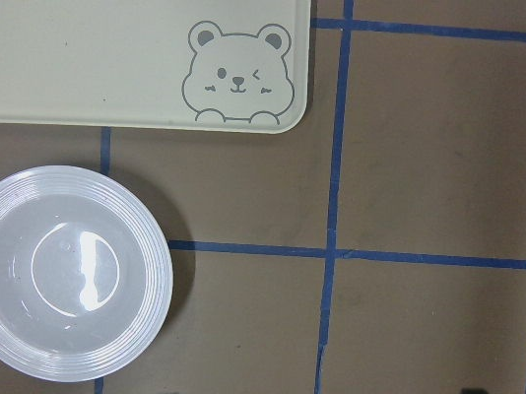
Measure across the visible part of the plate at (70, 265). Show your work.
True size: about 22.3 cm
Opposite edges: (69, 166), (69, 381)
Size in pixels = 381 - 166 = 215 px
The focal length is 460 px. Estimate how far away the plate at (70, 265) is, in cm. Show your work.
Distance from the camera = focal length * true size / size in pixels = 460 * 22.3 / 215 = 47.7 cm
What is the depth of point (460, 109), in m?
0.482
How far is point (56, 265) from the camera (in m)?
0.487
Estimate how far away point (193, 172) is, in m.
0.485
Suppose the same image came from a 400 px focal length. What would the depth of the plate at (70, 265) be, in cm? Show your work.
Distance from the camera = focal length * true size / size in pixels = 400 * 22.3 / 215 = 41.5 cm
